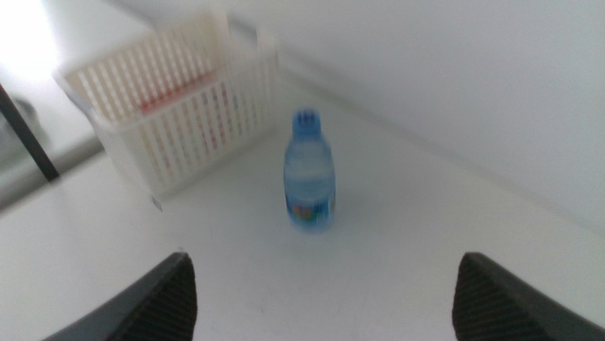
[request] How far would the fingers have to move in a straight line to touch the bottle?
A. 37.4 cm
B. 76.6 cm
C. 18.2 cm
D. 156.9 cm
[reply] A
